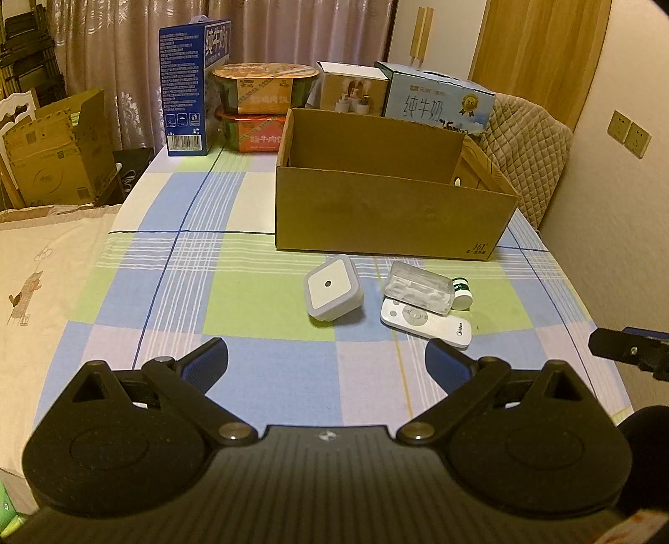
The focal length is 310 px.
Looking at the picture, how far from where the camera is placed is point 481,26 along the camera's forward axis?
567 millimetres

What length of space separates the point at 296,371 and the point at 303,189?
0.203 meters

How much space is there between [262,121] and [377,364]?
18.84 inches

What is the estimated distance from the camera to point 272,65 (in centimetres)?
53.7

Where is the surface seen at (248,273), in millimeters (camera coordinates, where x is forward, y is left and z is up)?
(391, 101, -10)

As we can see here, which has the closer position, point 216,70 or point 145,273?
point 145,273

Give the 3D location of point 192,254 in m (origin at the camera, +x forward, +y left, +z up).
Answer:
(0.402, 0.186, 0.014)

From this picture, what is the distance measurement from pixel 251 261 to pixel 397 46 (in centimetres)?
128.9

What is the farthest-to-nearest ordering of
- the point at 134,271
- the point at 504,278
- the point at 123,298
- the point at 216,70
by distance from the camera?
the point at 216,70, the point at 504,278, the point at 134,271, the point at 123,298

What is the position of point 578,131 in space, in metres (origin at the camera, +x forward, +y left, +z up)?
(0.756, -0.890, 0.472)

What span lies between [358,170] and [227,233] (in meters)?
0.278

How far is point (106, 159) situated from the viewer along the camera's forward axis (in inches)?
39.57

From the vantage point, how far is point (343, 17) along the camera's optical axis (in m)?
1.121

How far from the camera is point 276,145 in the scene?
60.4 centimetres

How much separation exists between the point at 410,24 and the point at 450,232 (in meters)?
1.116

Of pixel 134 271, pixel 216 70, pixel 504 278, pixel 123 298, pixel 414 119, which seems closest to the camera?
pixel 123 298

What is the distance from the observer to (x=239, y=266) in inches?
15.70

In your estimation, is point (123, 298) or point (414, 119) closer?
point (123, 298)

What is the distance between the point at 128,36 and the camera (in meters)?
1.003

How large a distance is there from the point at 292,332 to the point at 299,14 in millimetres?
1462

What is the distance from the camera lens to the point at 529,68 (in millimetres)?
633

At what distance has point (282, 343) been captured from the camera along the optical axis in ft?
1.073

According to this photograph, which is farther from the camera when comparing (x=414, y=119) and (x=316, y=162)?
(x=414, y=119)
